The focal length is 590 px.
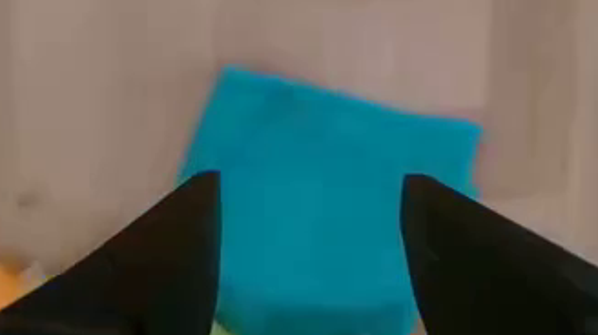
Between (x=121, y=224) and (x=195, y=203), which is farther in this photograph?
(x=121, y=224)

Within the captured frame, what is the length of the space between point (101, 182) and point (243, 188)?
0.072 m

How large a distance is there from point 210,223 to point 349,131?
0.210m

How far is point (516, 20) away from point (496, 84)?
0.111 feet

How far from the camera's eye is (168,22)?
28.1 centimetres

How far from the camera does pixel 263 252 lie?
284 millimetres

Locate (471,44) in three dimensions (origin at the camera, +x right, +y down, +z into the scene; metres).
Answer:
(0.087, -0.063, 0.299)

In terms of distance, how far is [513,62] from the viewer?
0.304 m

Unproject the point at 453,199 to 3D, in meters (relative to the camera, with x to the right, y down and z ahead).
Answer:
(0.024, 0.005, 0.096)

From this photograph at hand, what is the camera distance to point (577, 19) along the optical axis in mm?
303

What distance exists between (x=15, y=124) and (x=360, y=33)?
0.177m

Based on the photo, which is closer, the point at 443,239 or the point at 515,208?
the point at 443,239

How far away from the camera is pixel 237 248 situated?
11.14 inches

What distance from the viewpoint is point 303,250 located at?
0.940ft

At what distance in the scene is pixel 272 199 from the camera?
11.36 inches

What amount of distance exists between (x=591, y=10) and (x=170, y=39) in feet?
0.705

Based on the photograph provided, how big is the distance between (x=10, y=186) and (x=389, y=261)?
191 millimetres

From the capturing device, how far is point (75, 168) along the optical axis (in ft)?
0.950

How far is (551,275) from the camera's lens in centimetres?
7.2

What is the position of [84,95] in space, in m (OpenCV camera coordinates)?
(-0.106, -0.036, 0.283)

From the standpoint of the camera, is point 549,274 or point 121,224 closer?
point 549,274
